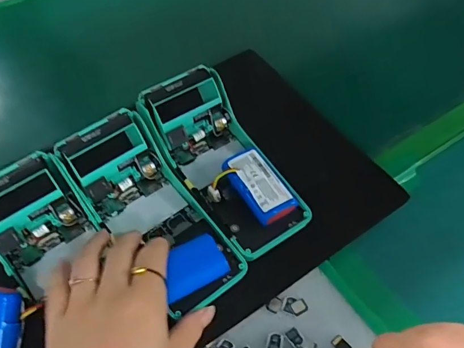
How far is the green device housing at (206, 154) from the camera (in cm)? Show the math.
Opposite edges: (166, 79), (278, 244)
Actual span ≈ 16.9 cm
Apparent span = √((278 − 166)² + (244 − 79)²) = 199 px
Focal length ≈ 400 px
Depth = focal length × actual span ÷ apparent span = 400 × 16.9 ÷ 199 = 34.0 cm
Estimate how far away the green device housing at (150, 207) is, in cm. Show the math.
Opposite edges: (86, 127), (214, 301)
Actual span ≈ 17.5 cm
Apparent span = √((214 − 86)² + (301 − 127)²) = 216 px
Depth = focal length × actual span ÷ apparent span = 400 × 17.5 ÷ 216 = 32.4 cm
